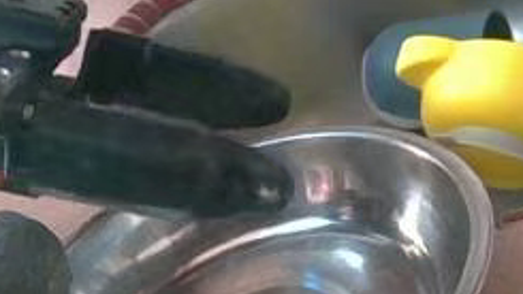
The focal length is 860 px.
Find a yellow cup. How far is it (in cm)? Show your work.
Position in the image: (519, 109)
Edge pixels: (504, 188), (510, 41)
Apparent span = √((510 - 504)² + (188 - 41)²) = 147 px
Real span ≈ 8.3 cm
Distance from the camera = focal length · real span / apparent span = 860 · 8.3 / 147 = 48.6 cm
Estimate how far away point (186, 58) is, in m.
0.293
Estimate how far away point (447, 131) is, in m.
0.502
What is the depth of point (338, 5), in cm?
62.8
